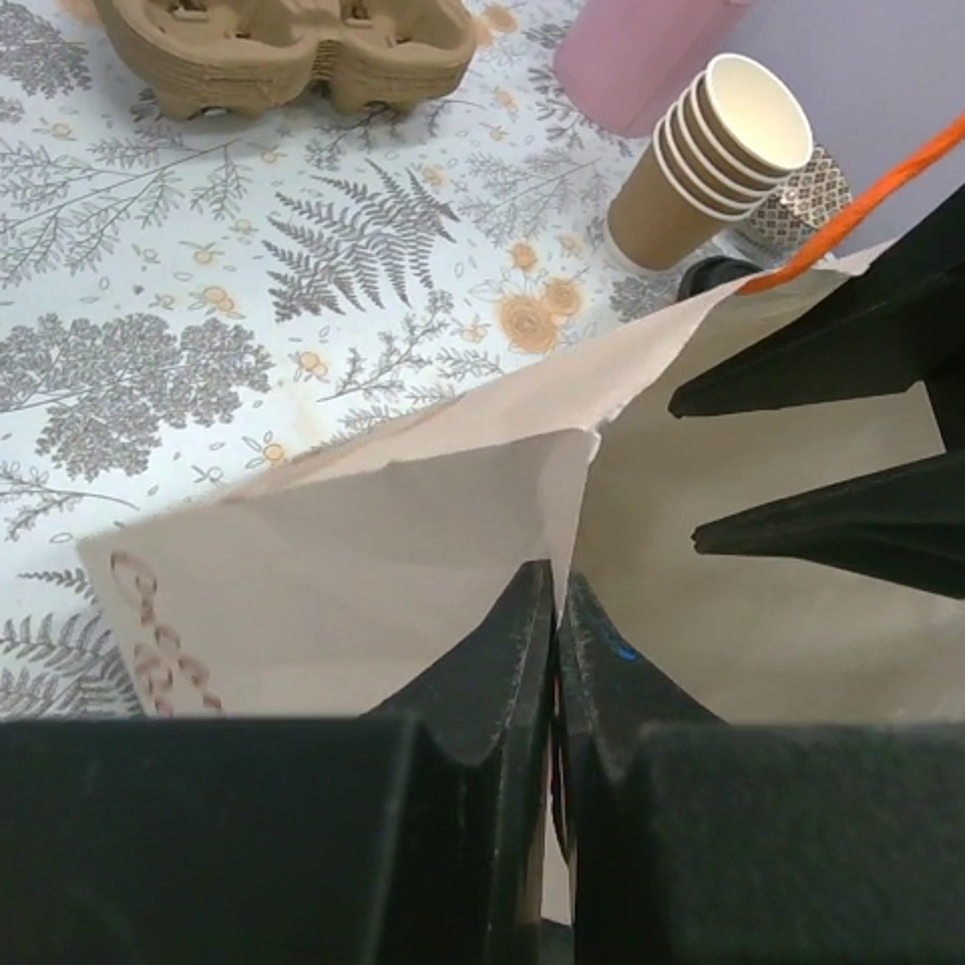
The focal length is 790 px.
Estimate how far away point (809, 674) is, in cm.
28.4
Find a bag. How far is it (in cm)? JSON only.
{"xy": [302, 594], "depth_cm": 21.0}
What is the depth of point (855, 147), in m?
0.74
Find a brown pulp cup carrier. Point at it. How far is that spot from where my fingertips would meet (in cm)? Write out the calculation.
Where the fingertips would meet: pixel (553, 585), depth: about 14.9 cm
Brown pulp cup carrier: pixel (240, 55), depth: about 40.7 cm
Ahead = object depth - fingertip depth = 40.7 - 14.9 = 25.8 cm
Right of the fingertips: about -16.6 cm
Down from the fingertips: about -24.4 cm
Total distance = sqrt(ahead^2 + right^2 + down^2) = sqrt(25.8^2 + (-16.6)^2 + (-24.4)^2) = 39.2 cm
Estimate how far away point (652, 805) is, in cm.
3.1
